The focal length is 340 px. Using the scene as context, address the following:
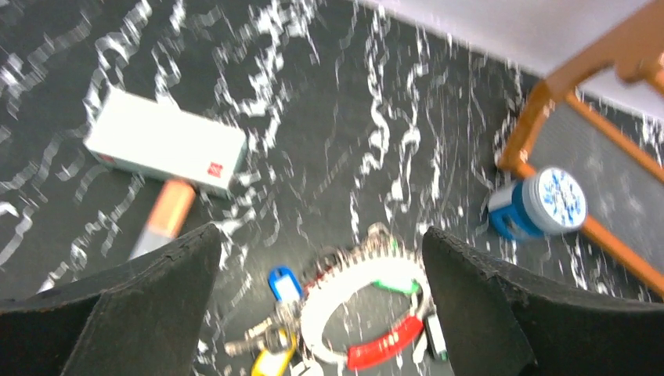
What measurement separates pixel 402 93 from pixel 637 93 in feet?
1.328

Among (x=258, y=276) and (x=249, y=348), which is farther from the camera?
(x=258, y=276)

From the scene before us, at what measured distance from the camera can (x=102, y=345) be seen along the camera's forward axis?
70mm

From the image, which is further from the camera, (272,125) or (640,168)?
(640,168)

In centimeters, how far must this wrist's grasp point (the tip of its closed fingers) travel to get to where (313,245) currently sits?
17.2

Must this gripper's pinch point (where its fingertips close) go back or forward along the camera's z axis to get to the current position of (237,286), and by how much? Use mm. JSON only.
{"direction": "forward", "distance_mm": 138}

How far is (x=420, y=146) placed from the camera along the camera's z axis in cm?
39.3

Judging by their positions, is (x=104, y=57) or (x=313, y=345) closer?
(x=313, y=345)

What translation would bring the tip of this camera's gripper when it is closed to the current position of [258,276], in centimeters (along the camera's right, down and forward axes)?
(-5.6, 5.6, 14.5)

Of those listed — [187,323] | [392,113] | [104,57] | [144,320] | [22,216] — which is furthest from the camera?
[392,113]

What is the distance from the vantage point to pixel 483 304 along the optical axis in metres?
0.091

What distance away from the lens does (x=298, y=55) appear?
15.14 inches

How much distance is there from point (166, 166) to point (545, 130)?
18.43 inches

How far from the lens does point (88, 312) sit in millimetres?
65

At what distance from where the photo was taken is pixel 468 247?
4.39 inches

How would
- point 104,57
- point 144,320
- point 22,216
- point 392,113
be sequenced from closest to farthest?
point 144,320
point 22,216
point 104,57
point 392,113

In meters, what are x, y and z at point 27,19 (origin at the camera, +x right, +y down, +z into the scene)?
(-0.275, -0.158, 0.308)

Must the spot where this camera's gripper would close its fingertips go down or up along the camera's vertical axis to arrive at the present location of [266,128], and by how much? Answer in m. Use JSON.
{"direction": "up", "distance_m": 0.082}

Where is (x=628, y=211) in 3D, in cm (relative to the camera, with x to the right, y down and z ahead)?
(41.3, 2.7, 45.6)

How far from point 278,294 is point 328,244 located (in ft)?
0.214

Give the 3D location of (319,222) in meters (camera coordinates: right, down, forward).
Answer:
(-0.006, 0.030, 0.327)

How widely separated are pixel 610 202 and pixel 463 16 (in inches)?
12.61

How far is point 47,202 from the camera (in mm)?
266

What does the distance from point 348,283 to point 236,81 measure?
0.231 metres

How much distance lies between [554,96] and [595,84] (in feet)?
0.583

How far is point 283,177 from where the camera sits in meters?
0.331

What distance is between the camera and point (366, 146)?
0.371 m
